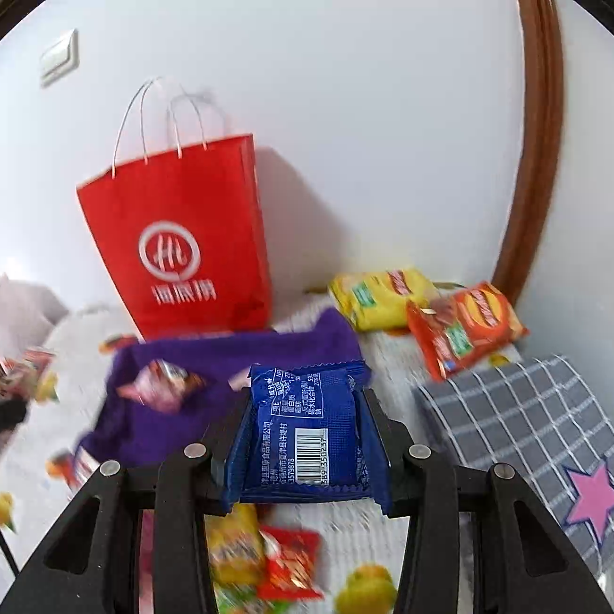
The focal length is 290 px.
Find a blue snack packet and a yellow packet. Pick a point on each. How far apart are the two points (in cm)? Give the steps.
Blue snack packet: pixel (309, 430), depth ≈ 10.2 cm
Yellow packet: pixel (377, 294), depth ≈ 41.7 cm
Gap in the image plane ≈ 12.9 cm
Depth gap = 41.7 - 10.2 = 31.5 cm
Distance = √(gap in the image plane² + depth gap²) = √(12.9² + 31.5²) = 34.0 cm
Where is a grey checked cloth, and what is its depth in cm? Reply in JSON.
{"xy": [533, 425], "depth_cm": 25.2}
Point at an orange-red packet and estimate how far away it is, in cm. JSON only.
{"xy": [463, 325], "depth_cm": 35.5}
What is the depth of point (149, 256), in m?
0.331
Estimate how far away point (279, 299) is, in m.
0.505
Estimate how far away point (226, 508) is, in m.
0.064
